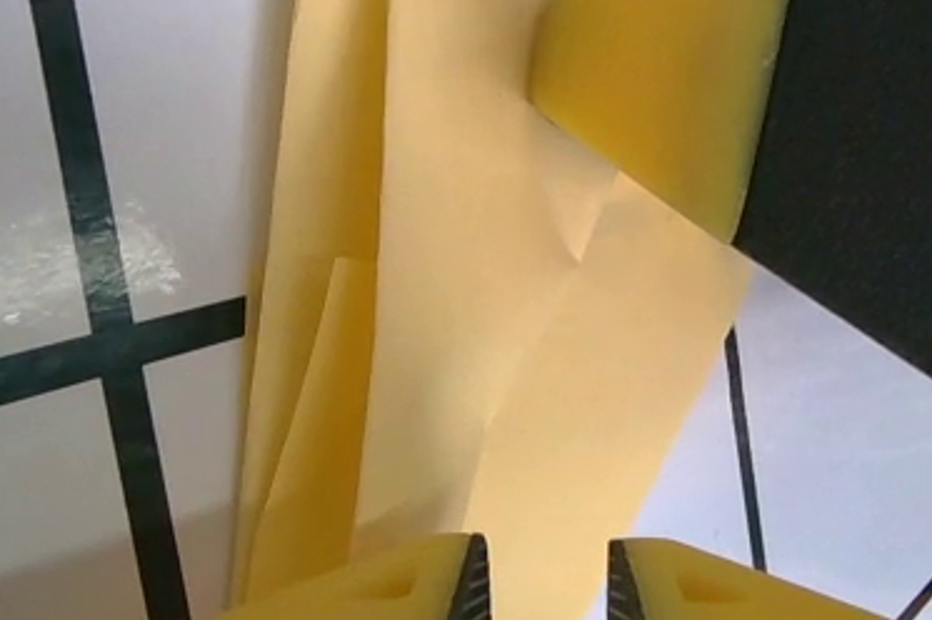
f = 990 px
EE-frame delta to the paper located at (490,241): 0.7 centimetres left; 1.6 centimetres up; 4.0 centimetres forward
